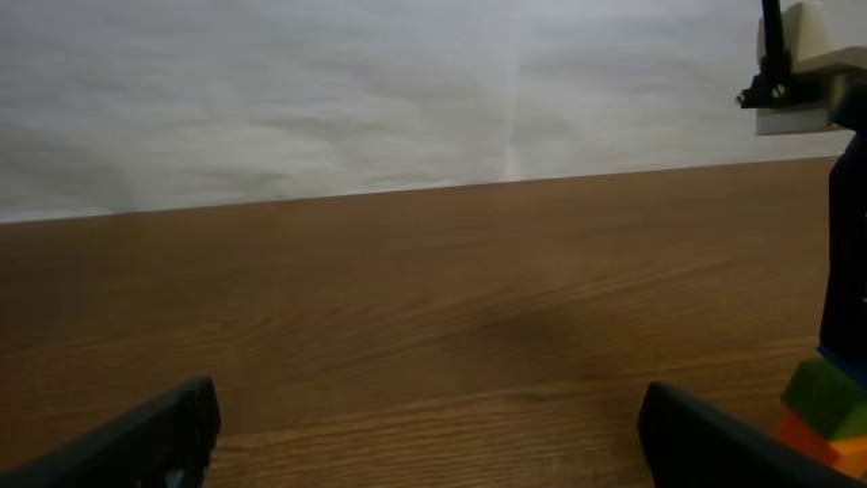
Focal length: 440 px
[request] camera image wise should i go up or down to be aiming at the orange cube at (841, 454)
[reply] Down.
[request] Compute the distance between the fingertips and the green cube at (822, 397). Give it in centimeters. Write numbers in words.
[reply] Twenty-three centimetres.
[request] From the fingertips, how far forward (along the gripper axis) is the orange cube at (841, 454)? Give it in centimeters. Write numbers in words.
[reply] Eight centimetres.
